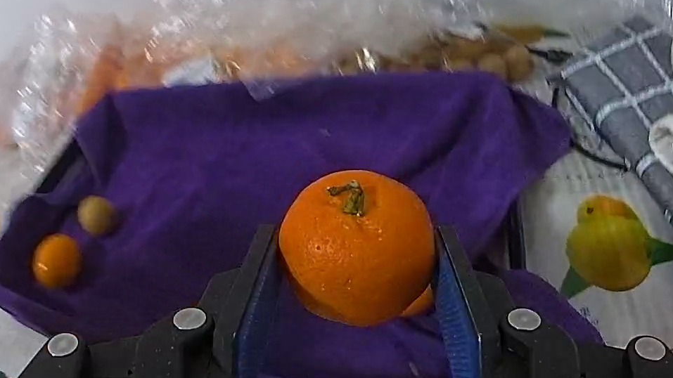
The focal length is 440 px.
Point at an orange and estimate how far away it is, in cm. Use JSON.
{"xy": [357, 233], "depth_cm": 10.1}
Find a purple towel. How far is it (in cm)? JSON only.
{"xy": [193, 167], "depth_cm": 29.7}
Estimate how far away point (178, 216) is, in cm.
26.1
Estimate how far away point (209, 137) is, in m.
0.319
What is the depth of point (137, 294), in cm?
21.9
